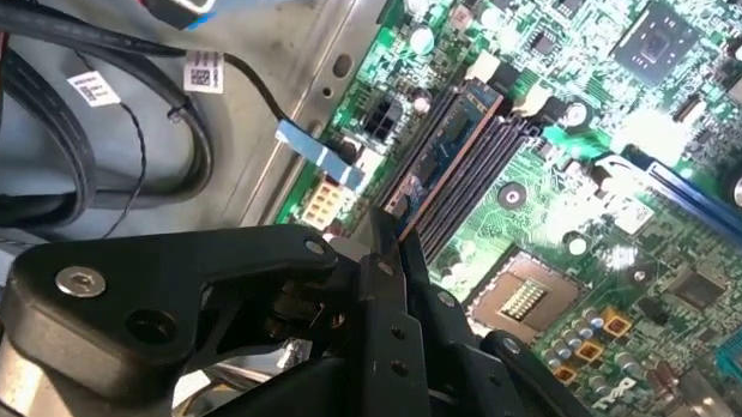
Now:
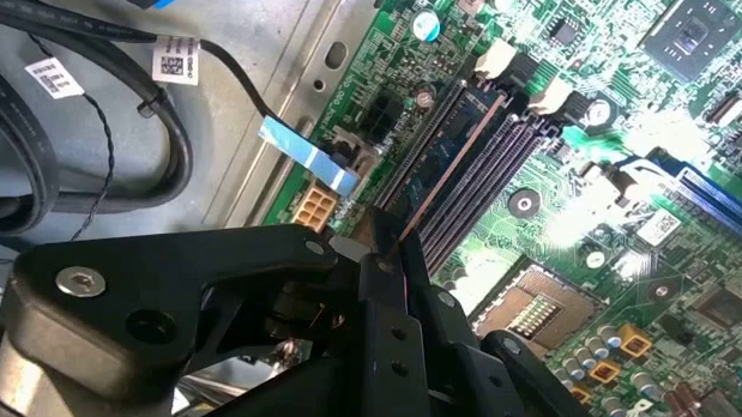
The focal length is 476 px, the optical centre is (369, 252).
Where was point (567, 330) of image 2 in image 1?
[554, 312]
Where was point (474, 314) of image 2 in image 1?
[469, 299]
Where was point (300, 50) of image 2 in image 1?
[310, 62]
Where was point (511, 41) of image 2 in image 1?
[496, 52]
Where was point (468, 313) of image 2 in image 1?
[463, 299]
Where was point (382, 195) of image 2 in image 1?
[384, 191]
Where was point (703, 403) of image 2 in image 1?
[681, 380]
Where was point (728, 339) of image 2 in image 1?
[702, 320]
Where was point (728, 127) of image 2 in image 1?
[692, 126]
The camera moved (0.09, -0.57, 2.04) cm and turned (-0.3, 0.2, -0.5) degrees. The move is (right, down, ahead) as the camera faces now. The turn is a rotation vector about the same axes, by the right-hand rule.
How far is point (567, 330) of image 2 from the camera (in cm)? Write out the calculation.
In image 1: (554, 312)
Lens distortion: small
With the camera's turn undone = (554, 312) rotated by (0.3, -0.2, 0.5) degrees = (551, 311)
Parallax in y = 311 - 330 = -19 px
Pixels from centre = 311 - 252 = 59 px
Depth = (focal length × move down - pixels from centre × move ahead) / parallax = (476 × (-0.57) - 59 × 2.04) / (-19) = (-271.32 - 120.36) / (-19) = -391.68 / (-19) = 20.6 cm
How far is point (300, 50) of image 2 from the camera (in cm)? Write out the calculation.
In image 1: (310, 62)
Lens distortion: small
With the camera's turn undone = (310, 62) rotated by (0.3, -0.2, 0.5) degrees = (310, 59)
Parallax in x = 310 - 300 = 10 px
Pixels from centre = 310 - 369 = -59 px
Depth = (focal length × move right - pixels from centre × move ahead) / parallax = (476 × 0.09 - (-59) × 2.04) / 10 = (42.84 - (-120.36)) / 10 = 163.2 / 10 = 16.3 cm
